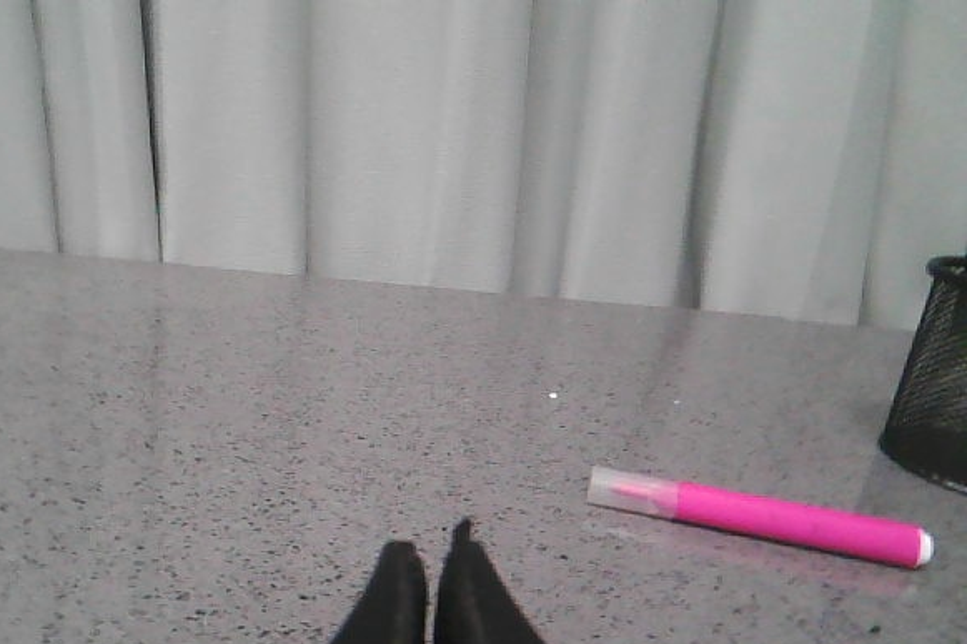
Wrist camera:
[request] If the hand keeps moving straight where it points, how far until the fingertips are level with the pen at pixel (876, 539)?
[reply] 177 mm
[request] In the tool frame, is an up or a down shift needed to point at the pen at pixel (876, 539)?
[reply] Down
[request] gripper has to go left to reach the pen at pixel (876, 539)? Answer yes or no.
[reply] No
